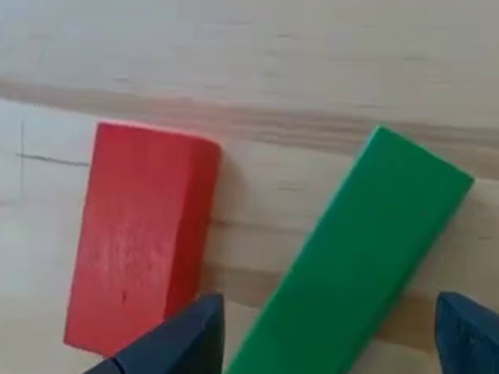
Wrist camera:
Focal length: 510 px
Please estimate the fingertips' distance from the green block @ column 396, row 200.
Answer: 29 mm
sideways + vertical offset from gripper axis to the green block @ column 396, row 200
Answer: right: 14 mm / up: 21 mm
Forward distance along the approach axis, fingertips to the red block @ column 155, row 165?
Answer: 31 mm
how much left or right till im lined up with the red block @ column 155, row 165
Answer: left: 45 mm
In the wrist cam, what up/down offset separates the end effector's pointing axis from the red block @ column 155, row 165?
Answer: up: 25 mm
